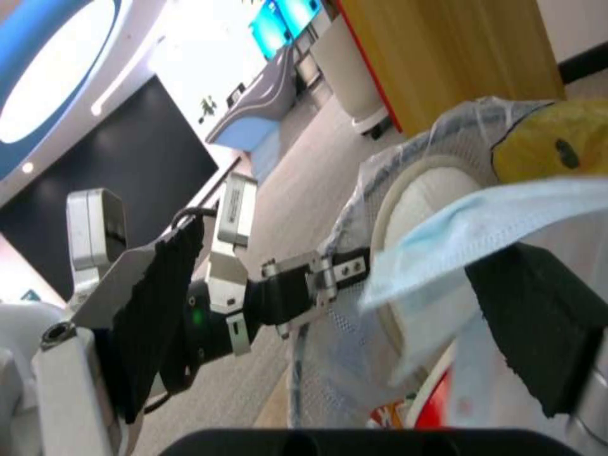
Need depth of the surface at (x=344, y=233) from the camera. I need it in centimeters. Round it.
20 centimeters
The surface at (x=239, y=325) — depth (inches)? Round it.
9 inches
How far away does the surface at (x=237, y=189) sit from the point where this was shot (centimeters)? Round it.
20 centimeters
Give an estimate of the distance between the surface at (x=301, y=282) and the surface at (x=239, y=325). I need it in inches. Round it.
2 inches
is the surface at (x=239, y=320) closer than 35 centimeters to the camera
yes
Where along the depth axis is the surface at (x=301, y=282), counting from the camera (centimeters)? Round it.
22 centimeters
